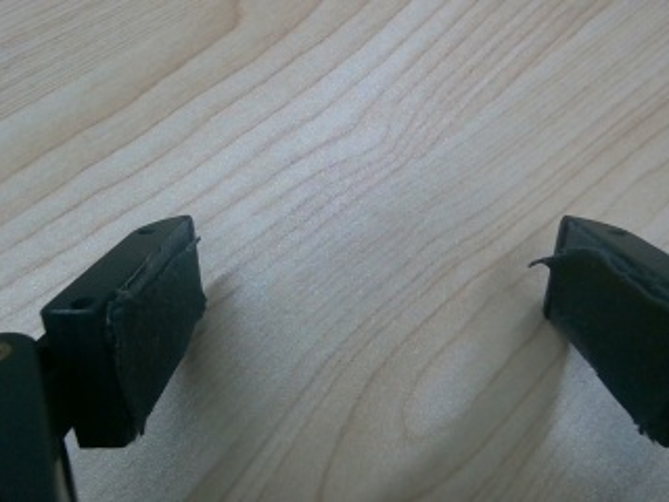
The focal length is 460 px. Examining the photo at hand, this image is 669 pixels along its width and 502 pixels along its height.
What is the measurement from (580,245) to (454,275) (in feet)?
0.108

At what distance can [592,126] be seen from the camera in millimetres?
127

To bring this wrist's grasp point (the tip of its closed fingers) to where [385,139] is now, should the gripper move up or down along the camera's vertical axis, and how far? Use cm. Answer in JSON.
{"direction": "up", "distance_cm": 3.3}

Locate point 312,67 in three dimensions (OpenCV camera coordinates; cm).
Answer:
(-0.7, -5.5, 13.7)

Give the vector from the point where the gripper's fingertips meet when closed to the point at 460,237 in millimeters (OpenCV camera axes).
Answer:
(20, -5, 1)

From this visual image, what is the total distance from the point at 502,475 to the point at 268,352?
0.055 m

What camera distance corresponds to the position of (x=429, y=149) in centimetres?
12.4

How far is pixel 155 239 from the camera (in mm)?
82

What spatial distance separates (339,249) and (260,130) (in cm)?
4.3

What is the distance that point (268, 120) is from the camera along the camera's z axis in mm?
129

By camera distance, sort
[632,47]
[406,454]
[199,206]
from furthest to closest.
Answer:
[632,47] → [199,206] → [406,454]

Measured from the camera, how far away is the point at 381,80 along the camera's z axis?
0.443 feet

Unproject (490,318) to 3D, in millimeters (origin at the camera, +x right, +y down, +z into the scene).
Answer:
(36, 16, 104)

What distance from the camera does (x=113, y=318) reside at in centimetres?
6.3

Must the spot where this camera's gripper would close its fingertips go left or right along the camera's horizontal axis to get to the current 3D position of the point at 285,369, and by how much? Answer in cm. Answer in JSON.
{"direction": "left", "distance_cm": 2.2}

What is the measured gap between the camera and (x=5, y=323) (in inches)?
4.14

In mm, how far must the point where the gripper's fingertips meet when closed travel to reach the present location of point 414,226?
12

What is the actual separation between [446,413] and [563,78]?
0.105m

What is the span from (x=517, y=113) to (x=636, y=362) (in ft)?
0.281

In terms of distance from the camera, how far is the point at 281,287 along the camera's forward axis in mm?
108

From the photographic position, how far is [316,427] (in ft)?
0.309

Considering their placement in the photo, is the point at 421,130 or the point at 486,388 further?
the point at 421,130

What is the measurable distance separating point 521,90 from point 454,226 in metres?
0.052

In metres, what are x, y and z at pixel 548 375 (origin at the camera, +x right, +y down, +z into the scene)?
(0.047, 0.027, 0.098)

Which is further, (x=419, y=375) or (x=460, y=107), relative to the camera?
(x=460, y=107)

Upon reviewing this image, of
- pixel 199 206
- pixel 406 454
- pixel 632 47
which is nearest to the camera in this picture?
pixel 406 454

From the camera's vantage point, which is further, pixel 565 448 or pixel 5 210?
pixel 5 210
